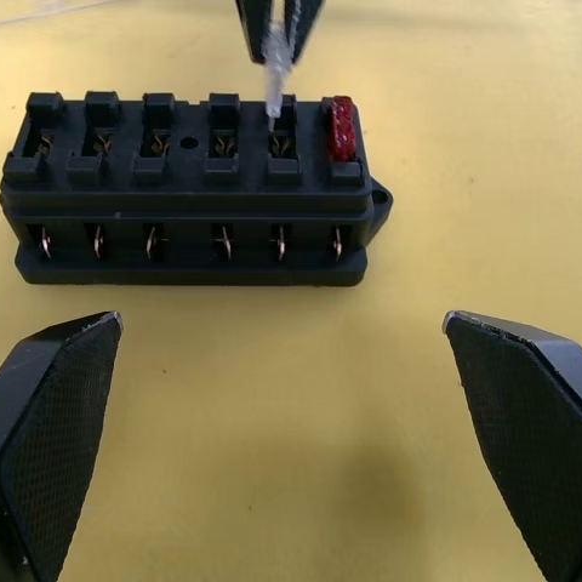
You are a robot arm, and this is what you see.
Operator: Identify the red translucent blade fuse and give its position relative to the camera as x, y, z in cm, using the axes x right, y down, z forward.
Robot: (2.7, -4.2, 12.4)
